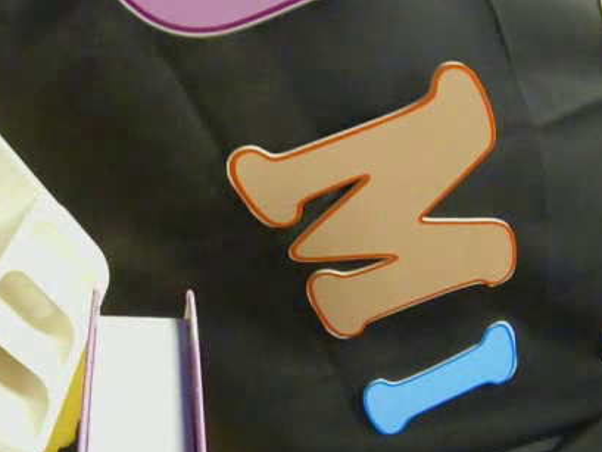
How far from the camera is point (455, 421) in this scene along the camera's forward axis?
0.795m

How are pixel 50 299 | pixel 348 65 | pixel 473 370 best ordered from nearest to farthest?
pixel 50 299 < pixel 348 65 < pixel 473 370

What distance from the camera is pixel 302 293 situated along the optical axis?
0.599 metres

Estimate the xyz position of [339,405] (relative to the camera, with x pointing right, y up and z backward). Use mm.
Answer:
(80, -335, -744)

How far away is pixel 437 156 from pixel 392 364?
38.5 centimetres

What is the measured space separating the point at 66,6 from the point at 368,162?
0.363m

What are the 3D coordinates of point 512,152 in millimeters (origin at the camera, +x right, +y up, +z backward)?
(261, 103, -522)

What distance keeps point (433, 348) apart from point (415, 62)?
471 mm

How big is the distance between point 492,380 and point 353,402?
0.260 metres

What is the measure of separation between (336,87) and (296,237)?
0.649 ft

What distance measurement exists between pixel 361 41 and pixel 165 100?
0.210 metres

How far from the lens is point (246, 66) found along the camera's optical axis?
1.438 ft

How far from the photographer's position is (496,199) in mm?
552

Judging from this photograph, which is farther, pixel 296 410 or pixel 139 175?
pixel 296 410

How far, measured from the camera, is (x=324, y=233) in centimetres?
54.3

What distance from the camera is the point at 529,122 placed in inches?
19.96

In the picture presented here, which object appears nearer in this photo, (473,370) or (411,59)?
(411,59)

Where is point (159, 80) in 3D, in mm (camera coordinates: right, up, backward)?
(-132, 170, -440)

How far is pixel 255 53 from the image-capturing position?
432 millimetres

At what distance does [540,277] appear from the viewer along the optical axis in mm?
645

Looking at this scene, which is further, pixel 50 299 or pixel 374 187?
pixel 374 187

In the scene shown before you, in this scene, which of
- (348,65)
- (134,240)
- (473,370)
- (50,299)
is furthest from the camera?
(473,370)

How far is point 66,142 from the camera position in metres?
0.466
